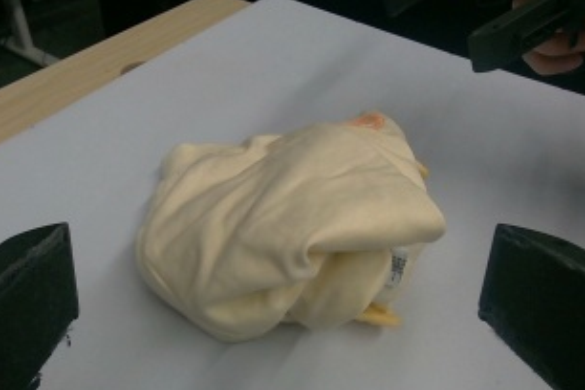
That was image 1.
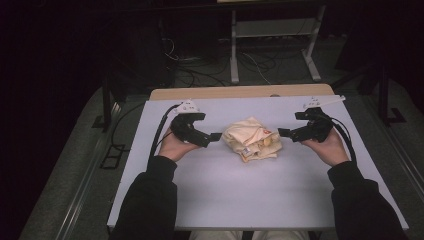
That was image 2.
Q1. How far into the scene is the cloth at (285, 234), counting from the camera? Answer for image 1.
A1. 163mm.

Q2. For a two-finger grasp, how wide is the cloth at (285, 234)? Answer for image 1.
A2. 149mm.

